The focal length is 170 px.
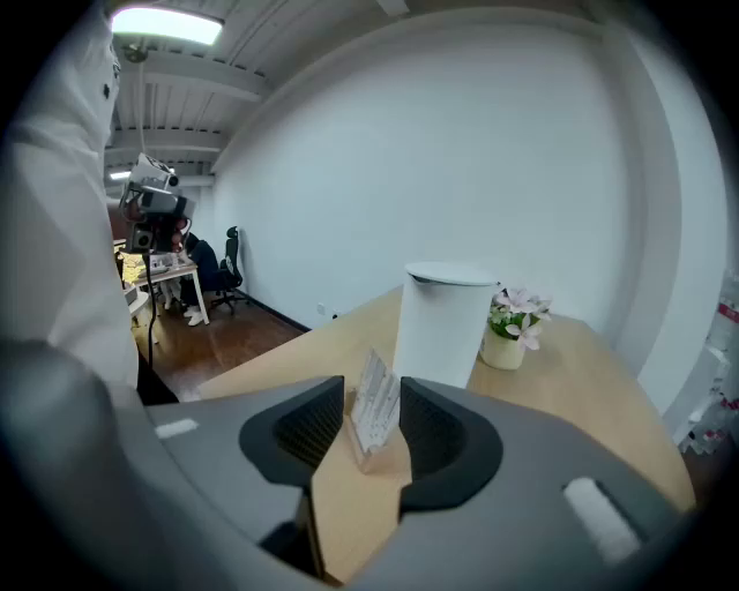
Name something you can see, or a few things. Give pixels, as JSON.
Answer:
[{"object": "card", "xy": [378, 403]}]

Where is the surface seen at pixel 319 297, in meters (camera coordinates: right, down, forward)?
(-0.454, 0.040, 1.509)

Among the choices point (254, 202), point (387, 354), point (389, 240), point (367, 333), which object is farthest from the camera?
point (254, 202)

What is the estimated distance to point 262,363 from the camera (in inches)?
13.29

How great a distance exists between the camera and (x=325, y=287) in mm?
1433

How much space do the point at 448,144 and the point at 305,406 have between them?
3.481 feet

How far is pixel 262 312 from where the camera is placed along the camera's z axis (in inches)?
88.65

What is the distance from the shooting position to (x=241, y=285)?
2.575 meters

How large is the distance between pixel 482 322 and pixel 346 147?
1.314 m

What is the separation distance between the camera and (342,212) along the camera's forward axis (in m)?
1.134

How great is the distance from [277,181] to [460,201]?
5.562ft

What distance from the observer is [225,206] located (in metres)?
2.382

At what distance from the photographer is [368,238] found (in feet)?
3.518

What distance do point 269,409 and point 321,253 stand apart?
1388mm

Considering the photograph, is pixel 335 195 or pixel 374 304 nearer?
pixel 374 304

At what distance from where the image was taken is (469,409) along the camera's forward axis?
0.199 ft

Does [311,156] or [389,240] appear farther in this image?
[311,156]

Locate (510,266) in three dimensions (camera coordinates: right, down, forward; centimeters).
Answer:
(64.9, -12.3, 67.4)
